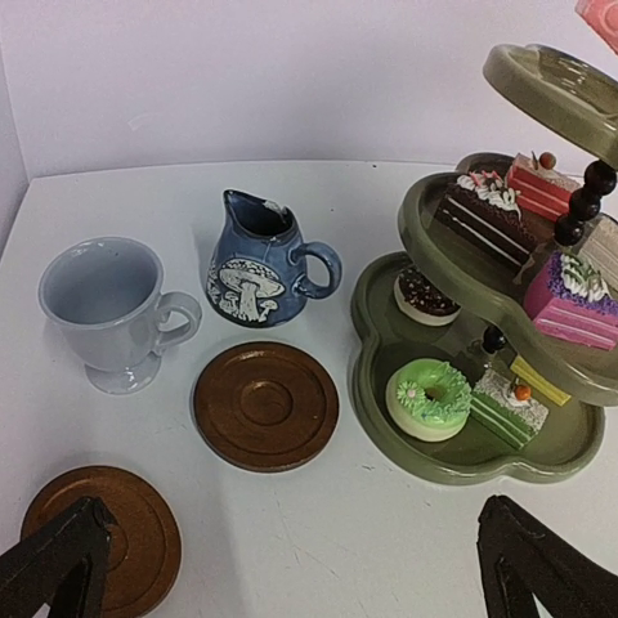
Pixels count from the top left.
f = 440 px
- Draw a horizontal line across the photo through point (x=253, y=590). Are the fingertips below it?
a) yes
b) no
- b
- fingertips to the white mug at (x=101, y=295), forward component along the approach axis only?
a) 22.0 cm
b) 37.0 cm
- a
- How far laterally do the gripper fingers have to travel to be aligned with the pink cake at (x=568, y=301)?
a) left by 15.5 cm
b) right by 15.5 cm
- b
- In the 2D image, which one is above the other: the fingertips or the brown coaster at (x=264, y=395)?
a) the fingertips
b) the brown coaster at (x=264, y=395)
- b
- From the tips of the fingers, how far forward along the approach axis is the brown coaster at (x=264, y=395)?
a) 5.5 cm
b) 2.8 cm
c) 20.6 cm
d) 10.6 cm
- c
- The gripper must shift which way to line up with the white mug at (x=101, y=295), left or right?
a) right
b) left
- b
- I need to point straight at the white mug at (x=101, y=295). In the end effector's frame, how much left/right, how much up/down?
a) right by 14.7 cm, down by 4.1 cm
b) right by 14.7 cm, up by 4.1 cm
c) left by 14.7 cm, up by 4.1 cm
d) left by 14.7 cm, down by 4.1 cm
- d
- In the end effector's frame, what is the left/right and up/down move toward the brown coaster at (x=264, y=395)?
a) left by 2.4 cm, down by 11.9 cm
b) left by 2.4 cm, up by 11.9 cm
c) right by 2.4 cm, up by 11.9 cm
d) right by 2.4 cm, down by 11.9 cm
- a
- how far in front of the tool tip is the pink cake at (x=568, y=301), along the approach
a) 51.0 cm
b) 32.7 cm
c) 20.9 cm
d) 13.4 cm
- d
